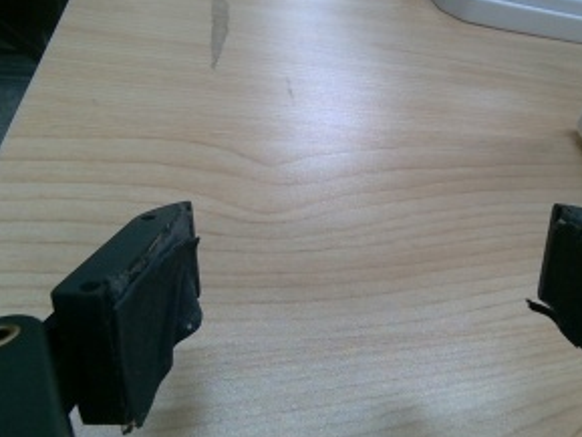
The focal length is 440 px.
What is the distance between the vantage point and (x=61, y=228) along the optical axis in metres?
0.134

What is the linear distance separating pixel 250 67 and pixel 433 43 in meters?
0.128

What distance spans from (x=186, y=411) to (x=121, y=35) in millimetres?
177

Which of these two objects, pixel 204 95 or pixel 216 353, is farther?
pixel 204 95

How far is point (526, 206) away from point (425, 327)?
0.083 m

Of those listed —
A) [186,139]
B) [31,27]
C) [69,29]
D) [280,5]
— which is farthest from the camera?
[31,27]

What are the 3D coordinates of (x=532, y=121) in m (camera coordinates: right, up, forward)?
(0.129, 0.052, 0.223)

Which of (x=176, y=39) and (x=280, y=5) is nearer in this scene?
(x=176, y=39)

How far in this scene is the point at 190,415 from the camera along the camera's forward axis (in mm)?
104

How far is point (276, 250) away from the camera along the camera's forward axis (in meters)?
0.140

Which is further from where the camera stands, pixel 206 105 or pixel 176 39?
pixel 176 39

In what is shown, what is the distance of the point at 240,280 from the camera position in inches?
5.16

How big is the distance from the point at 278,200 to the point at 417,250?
52 mm

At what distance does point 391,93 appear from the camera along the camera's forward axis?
0.217m

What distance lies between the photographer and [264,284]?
0.131 m

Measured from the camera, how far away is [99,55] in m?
0.196

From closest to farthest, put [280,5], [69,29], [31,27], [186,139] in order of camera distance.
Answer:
1. [186,139]
2. [69,29]
3. [280,5]
4. [31,27]

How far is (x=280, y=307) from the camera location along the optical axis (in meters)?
0.127

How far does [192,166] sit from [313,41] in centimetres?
12.1

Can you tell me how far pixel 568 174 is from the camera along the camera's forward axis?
0.197 meters

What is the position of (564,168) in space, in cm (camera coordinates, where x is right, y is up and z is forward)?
(13.2, 2.4, 20.0)

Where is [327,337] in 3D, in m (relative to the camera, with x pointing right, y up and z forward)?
(0.010, -0.034, 0.123)

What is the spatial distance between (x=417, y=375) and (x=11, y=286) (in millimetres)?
111
